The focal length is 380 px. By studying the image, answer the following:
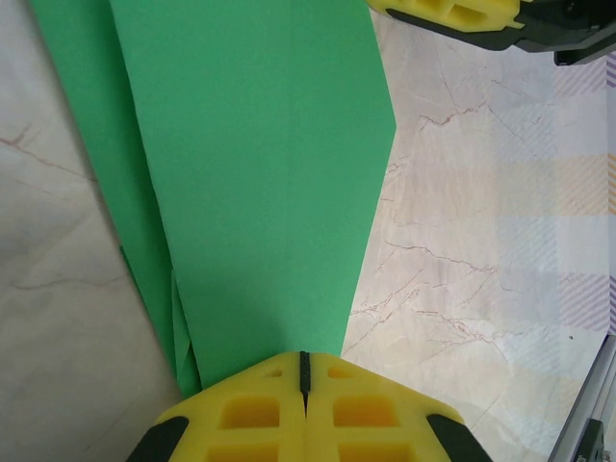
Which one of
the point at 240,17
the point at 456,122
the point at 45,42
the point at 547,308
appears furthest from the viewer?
the point at 547,308

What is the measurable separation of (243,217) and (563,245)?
0.320 m

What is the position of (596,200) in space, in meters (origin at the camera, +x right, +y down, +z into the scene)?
(0.325, -0.035, 0.413)

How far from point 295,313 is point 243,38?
0.066 m

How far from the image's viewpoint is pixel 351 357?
0.115 metres

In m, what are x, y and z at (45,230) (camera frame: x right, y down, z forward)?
(-0.041, 0.000, 0.060)

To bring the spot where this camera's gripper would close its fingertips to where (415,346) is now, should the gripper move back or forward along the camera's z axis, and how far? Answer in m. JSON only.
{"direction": "forward", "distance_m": 0.049}

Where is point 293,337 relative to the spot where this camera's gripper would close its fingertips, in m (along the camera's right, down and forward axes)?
(-0.003, -0.009, 0.002)

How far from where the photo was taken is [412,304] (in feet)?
0.459

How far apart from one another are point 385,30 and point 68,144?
0.107 m

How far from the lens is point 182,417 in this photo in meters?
0.063

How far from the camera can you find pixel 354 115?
11.5 cm

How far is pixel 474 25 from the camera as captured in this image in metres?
0.108

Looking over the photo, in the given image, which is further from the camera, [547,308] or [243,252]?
[547,308]

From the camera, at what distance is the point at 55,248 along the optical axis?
0.061 m

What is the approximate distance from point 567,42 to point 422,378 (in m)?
0.120

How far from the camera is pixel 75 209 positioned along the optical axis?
2.49 inches

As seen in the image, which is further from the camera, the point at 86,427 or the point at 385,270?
the point at 385,270

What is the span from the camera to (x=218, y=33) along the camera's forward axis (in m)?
0.079

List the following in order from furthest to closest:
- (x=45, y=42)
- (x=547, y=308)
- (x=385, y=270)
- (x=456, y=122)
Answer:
(x=547, y=308), (x=456, y=122), (x=385, y=270), (x=45, y=42)

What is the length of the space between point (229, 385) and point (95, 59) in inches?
2.50

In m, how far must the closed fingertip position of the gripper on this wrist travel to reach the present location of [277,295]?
0.021

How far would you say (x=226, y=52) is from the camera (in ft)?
0.264

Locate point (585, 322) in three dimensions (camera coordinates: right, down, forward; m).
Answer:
(0.286, 0.091, 0.377)

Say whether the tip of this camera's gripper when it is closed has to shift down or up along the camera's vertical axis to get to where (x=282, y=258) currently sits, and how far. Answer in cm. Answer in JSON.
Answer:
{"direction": "up", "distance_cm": 2.9}

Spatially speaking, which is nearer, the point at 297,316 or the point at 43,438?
the point at 43,438

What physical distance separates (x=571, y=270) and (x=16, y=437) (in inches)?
15.37
